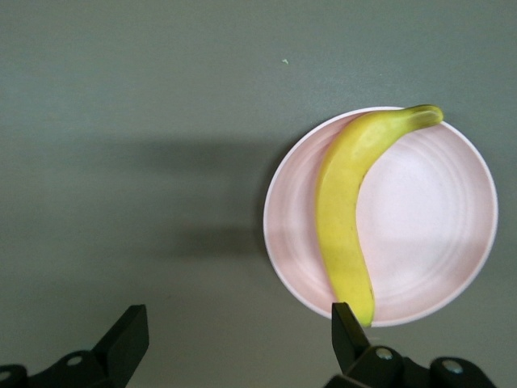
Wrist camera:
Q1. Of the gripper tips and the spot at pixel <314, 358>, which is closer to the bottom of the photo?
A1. The spot at pixel <314, 358>.

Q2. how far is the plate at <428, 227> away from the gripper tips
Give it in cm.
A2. 20.2

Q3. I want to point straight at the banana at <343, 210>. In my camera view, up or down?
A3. up

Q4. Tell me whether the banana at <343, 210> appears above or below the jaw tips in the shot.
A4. Above.

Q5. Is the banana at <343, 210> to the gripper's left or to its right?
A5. right

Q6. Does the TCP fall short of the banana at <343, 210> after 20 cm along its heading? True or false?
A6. False.

